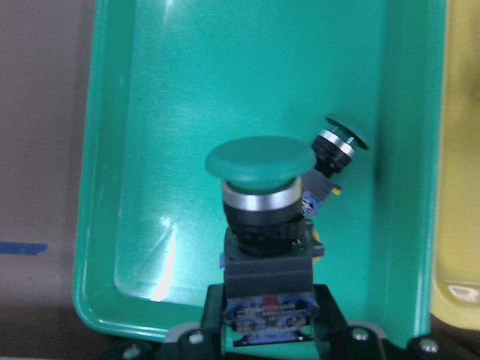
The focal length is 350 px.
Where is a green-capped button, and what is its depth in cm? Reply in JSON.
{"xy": [259, 164], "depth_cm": 12.3}
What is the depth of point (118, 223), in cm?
27.6
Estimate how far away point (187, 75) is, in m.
0.277
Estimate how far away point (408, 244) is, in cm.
24.1
